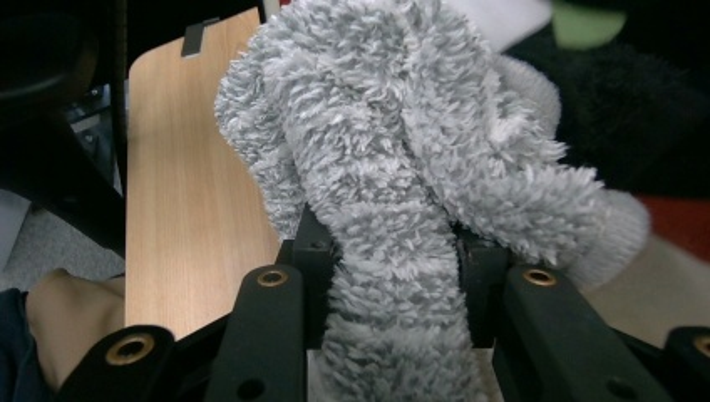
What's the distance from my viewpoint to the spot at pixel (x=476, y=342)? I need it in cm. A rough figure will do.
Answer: About 8 centimetres.
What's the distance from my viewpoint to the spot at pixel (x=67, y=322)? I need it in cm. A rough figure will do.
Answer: About 25 centimetres.
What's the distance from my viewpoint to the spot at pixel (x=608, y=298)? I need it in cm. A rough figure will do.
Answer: About 20 centimetres.
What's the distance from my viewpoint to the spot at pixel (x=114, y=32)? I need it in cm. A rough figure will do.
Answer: About 27 centimetres.
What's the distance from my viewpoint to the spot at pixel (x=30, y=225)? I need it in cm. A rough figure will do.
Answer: About 120 centimetres.
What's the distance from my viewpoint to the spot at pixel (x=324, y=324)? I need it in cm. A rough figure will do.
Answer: About 8 centimetres.
